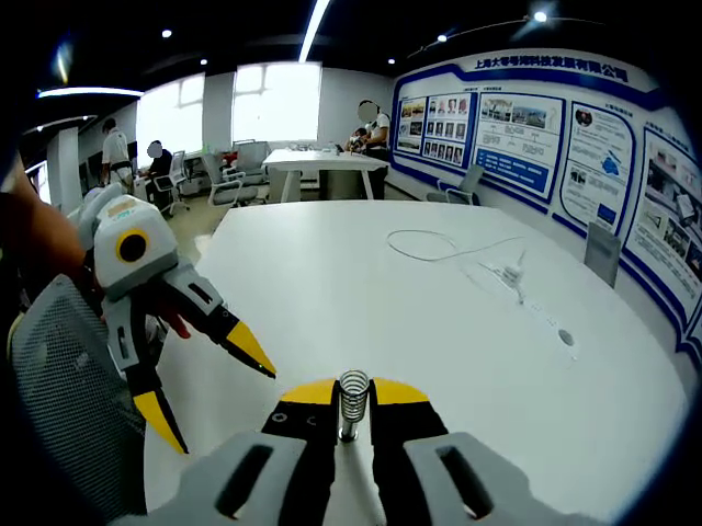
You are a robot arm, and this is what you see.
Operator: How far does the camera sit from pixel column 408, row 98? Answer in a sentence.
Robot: The z-distance from the camera to pixel column 408, row 98 is 318 cm.
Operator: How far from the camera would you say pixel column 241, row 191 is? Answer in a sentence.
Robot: Pixel column 241, row 191 has a depth from the camera of 208 cm.
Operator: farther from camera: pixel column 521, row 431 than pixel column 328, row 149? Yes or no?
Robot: No
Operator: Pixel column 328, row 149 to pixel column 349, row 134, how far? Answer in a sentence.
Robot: The 3D distance between pixel column 328, row 149 and pixel column 349, row 134 comes to 104 cm.
